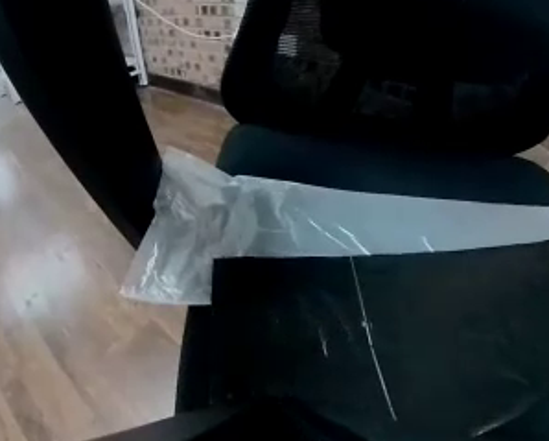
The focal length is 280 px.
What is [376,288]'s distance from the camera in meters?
0.155

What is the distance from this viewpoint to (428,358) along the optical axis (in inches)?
5.04

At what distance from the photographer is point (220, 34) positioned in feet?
3.827

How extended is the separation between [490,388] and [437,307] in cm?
5.9

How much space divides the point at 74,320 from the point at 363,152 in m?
0.654

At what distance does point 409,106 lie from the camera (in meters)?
0.301

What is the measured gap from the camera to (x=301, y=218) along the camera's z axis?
0.600ft

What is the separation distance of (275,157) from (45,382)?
0.630 m

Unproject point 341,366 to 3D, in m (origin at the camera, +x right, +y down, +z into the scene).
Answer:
(0.033, 0.071, 0.122)

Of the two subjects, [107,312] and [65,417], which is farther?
[107,312]

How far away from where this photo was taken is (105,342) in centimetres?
49.1

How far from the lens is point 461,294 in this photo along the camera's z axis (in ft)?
0.520

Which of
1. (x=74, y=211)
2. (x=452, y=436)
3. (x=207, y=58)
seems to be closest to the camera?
(x=452, y=436)

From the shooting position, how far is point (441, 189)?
0.816 ft

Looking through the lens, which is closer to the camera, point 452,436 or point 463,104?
point 452,436

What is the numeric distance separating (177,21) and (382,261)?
1.603 metres

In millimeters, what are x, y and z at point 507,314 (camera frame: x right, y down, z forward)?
(162, 61, 150)

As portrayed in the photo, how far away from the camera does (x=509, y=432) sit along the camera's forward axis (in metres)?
0.098

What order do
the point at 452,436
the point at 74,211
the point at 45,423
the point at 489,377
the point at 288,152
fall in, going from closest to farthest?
1. the point at 452,436
2. the point at 489,377
3. the point at 288,152
4. the point at 45,423
5. the point at 74,211

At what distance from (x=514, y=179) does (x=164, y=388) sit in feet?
2.113

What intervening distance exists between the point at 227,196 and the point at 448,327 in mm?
161

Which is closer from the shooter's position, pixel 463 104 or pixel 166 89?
pixel 463 104

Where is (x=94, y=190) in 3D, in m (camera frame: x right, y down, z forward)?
(-0.077, -0.014, 0.108)
